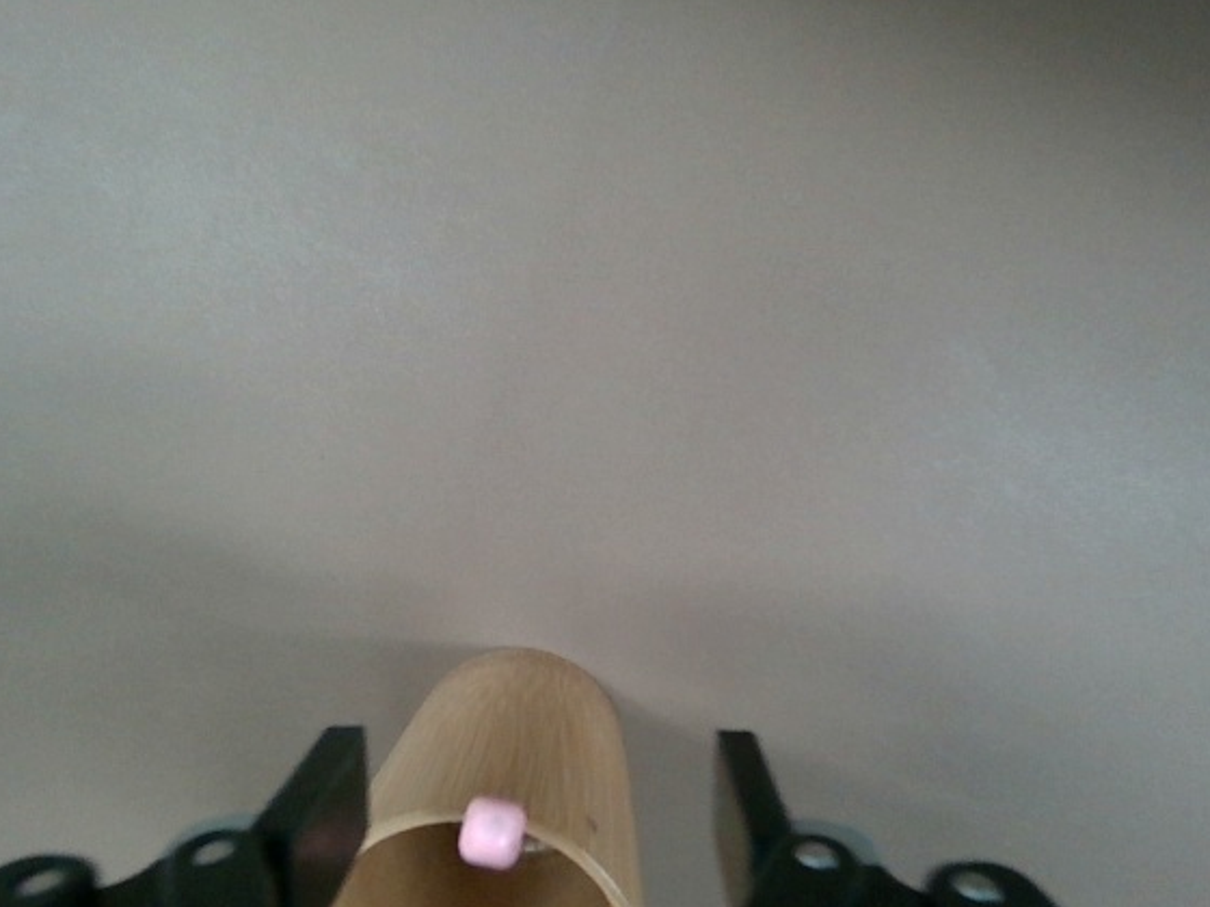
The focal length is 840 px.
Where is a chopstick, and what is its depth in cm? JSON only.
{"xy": [493, 830], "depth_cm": 17.9}
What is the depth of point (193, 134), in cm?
29.5
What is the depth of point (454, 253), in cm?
30.0
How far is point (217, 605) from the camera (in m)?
0.308
